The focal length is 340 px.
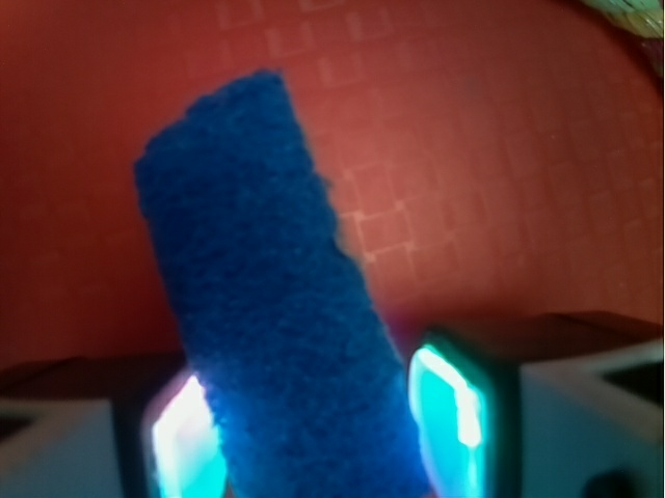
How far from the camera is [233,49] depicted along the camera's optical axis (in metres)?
0.065

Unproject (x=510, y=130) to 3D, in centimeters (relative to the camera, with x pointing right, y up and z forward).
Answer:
(4.0, 2.6, 6.9)

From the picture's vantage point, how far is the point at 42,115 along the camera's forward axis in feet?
0.209

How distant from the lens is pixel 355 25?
6.6 centimetres

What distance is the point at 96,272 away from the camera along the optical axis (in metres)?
0.065

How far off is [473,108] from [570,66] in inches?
1.07

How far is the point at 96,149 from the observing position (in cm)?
6.4

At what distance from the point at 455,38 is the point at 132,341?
8.9 centimetres

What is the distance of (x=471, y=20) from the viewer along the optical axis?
68 mm

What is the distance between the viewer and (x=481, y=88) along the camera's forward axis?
0.068 metres

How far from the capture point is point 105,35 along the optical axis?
6.4 cm

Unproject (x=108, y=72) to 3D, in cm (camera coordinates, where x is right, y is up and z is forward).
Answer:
(-4.1, 3.6, 6.4)

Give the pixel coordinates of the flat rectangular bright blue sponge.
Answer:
(275, 301)

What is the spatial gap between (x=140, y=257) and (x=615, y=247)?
10.1cm
